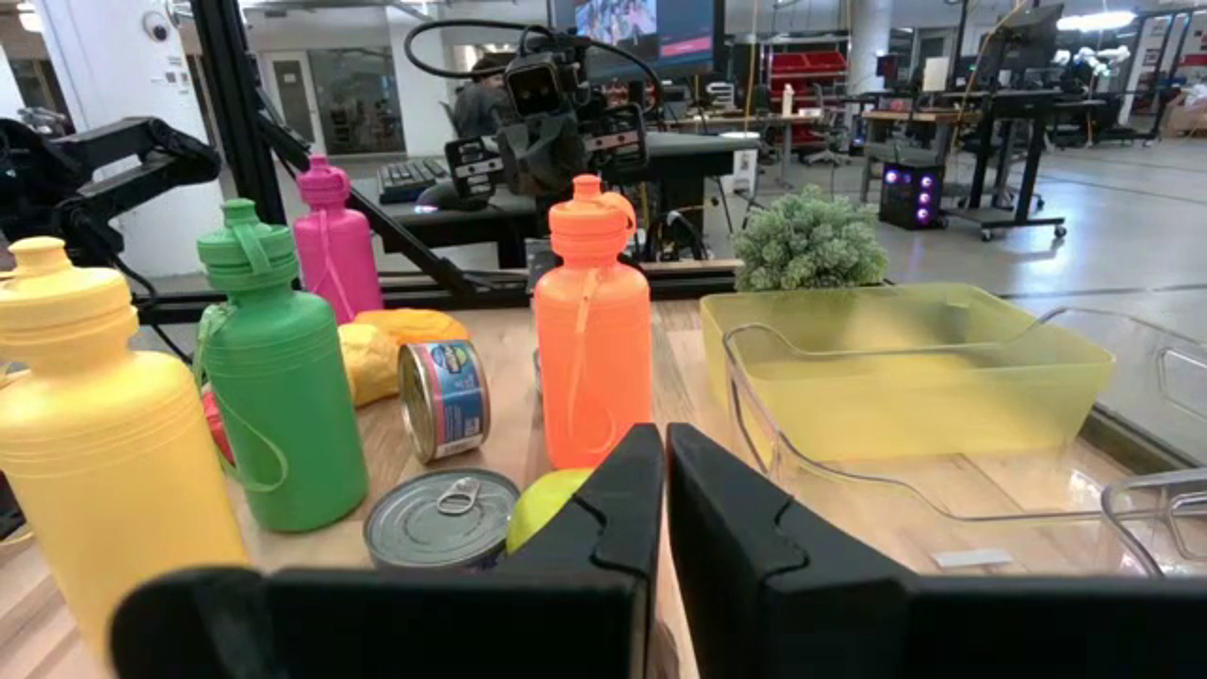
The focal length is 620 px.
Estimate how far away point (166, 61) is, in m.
3.402
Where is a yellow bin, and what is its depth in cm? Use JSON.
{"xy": [898, 370], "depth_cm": 39.7}
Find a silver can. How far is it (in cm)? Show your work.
Location: (442, 376)
Opposite edges: (435, 342), (454, 453)
Size in pixels = sqrt((454 - 435)**2 + (453 - 342)**2) = 113 px
Actual size ~ 7.8 cm
Depth = focal length * actual size / size in pixels = 620 * 7.8 / 113 = 42.8 cm
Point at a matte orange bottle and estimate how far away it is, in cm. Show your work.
Location: (593, 293)
Opposite edges: (538, 322), (649, 319)
Size in pixels = sqrt((649 - 538)**2 + (322 - 319)**2) = 111 px
Actual size ~ 6.4 cm
Depth = focal length * actual size / size in pixels = 620 * 6.4 / 111 = 35.7 cm
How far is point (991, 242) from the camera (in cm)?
405.1
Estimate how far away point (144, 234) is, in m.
3.609
